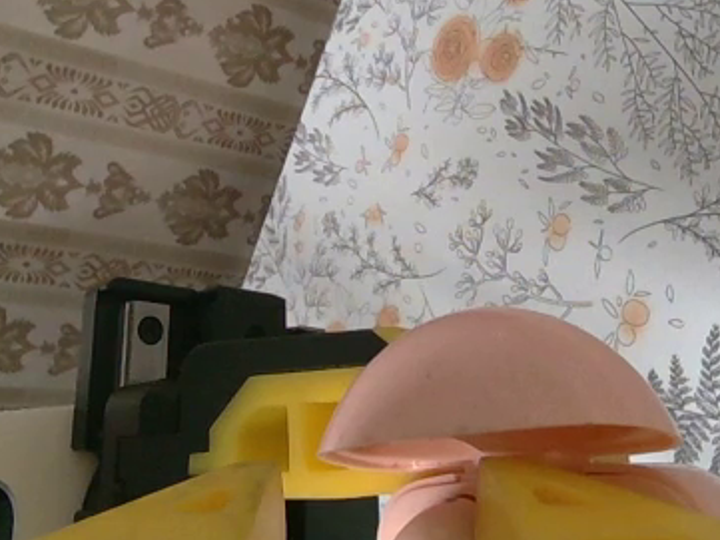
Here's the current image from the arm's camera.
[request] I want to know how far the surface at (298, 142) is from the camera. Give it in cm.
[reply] 57.6 cm
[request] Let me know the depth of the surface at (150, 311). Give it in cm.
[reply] 16.5 cm
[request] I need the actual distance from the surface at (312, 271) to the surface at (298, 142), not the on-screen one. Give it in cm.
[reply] 10.4 cm
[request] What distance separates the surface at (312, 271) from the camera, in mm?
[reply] 539 mm
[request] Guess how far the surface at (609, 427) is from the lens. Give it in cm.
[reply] 8.3 cm
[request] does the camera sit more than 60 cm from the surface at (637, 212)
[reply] No
